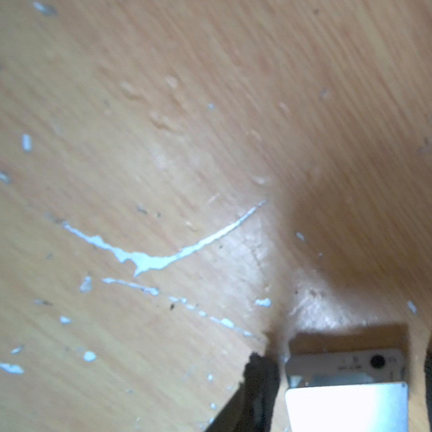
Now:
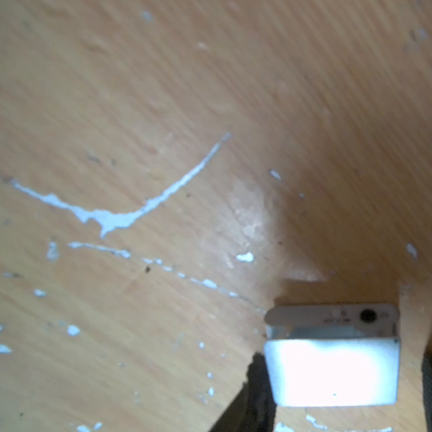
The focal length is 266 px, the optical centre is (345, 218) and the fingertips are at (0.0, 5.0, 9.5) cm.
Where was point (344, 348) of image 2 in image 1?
[356, 391]
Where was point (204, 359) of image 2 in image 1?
[211, 390]
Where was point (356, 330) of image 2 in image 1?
[367, 376]
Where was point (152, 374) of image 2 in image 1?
[157, 401]
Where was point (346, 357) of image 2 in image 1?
[357, 399]
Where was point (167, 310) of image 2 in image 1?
[182, 343]
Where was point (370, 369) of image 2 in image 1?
[379, 410]
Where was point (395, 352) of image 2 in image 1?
[404, 395]
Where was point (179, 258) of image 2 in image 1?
[203, 299]
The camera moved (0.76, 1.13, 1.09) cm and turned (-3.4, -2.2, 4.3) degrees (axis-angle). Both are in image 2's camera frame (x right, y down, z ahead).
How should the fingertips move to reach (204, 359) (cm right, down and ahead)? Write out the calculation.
Match in image 1: (211, 390)
Lens distortion: small
Corrected for the turn = (211, 390) rotated by (3.4, 2.2, -4.3) degrees = (240, 374)
Parallax in x = 240 - 204 = 36 px
Pixels from centre = 240 - 345 = -105 px
Depth = (focal length * move right - pixels from centre * move ahead) / parallax = (266 * 0.76 - (-105) * 1.09) / 36 = (202.16 - (-114.45)) / 36 = 316.61 / 36 = 8.8 cm
Right of the camera ~ -4.6 cm
Down from the camera ~ 4.4 cm
Offset = (right, down, depth) - fingertips = (-4.6, 4.4, 8.8) - (0.0, 5.0, 9.5) = (-4.6, -0.6, -0.7) cm
Would closing now pinch that exact spot? maybe
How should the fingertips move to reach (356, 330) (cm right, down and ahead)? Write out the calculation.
Match in image 1: (367, 376)
Lens distortion: small, but non-square pixels can throw off triangulation
Estimated depth ~ 7.6 cm
Right of the camera ~ 0.3 cm
Down from the camera ~ 3.0 cm
Offset = (right, down, depth) - fingertips = (0.3, 3.0, 7.6) - (0.0, 5.0, 9.5) = (0.3, -2.0, -1.9) cm
Would closing now pinch that exact spot? no
